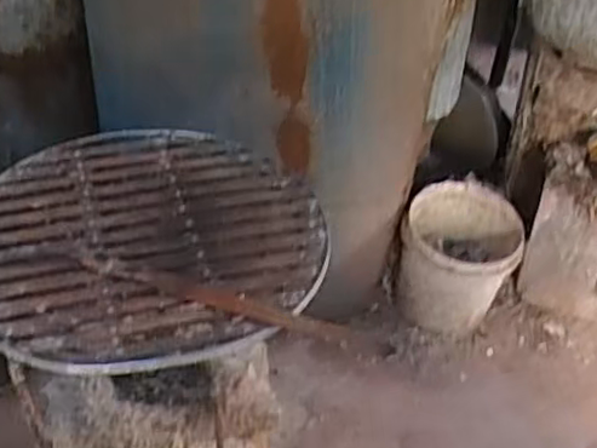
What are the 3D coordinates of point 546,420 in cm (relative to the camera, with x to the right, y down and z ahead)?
(55.7, 44.2, 179.7)

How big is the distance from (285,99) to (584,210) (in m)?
0.778

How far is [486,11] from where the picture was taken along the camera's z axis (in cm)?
279.3

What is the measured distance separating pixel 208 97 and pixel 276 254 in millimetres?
854

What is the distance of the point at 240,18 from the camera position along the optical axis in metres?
1.508

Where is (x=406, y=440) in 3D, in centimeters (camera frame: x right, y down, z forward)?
(23.6, 47.5, 174.5)

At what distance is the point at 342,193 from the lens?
5.714ft

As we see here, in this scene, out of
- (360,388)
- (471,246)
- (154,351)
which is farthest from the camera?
(471,246)

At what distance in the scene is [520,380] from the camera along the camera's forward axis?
1867 mm

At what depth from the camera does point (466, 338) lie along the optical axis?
198.4 cm

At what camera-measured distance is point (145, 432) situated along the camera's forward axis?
88.2 centimetres

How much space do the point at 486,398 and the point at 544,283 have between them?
14.31 inches

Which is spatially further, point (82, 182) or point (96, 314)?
point (82, 182)

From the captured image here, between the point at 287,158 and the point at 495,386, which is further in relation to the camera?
the point at 495,386

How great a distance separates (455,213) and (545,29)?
19.31 inches

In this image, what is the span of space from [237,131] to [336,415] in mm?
673

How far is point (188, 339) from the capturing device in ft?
2.378

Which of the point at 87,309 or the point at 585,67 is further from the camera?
the point at 585,67

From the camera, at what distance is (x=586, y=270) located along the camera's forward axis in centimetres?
195.1

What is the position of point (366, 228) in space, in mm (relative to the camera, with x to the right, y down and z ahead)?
(158, 10, 1855)

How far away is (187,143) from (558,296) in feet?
4.333

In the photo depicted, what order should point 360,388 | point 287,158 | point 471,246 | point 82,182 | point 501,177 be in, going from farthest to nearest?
point 501,177, point 471,246, point 360,388, point 287,158, point 82,182

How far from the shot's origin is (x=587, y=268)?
1.948 meters
